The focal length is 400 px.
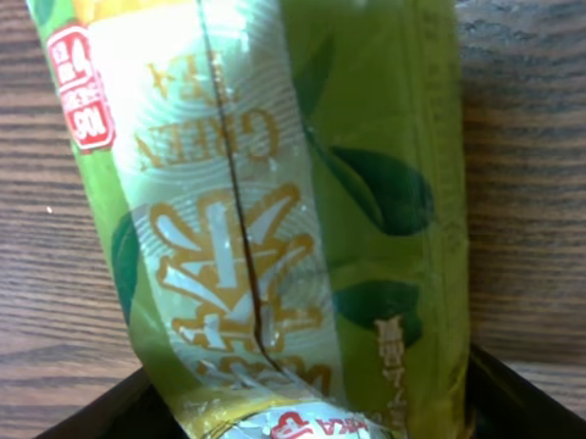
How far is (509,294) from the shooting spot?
89 mm

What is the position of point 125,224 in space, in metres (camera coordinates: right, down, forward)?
(-0.025, 0.001, 0.062)

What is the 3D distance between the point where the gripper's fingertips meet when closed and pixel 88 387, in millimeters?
90

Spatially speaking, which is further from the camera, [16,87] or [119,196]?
[16,87]

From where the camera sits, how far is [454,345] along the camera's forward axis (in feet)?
0.21

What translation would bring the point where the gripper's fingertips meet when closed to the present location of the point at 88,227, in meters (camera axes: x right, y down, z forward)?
(-0.065, -0.032, 0.021)

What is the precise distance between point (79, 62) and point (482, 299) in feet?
0.30

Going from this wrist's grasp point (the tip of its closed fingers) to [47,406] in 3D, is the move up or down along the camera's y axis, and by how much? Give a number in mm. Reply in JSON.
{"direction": "down", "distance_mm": 32}

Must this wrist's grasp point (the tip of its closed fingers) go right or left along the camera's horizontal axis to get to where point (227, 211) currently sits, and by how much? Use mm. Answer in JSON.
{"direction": "left", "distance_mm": 17}

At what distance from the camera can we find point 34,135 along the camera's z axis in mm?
111

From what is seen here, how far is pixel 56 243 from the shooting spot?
121mm

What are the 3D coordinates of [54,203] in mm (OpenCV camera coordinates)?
(-67, -5, 116)

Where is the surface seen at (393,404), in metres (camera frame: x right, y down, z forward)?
(0.016, 0.030, 0.063)

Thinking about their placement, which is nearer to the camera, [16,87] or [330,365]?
[330,365]

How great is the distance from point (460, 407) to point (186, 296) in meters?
0.05

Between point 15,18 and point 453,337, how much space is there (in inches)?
4.83

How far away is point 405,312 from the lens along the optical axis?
0.194 feet

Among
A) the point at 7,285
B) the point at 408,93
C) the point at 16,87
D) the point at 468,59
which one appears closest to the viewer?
the point at 408,93

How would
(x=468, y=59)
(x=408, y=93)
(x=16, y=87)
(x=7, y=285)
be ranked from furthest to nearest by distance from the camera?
(x=7, y=285), (x=16, y=87), (x=468, y=59), (x=408, y=93)

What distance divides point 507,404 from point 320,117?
5.7 centimetres

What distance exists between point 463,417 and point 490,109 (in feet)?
0.20

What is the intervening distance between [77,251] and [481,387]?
0.366ft

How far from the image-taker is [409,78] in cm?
5.2

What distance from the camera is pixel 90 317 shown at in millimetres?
127

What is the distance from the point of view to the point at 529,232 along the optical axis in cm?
8.3

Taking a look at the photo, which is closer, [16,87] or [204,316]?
[204,316]

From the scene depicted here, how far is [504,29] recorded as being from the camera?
7.3 centimetres
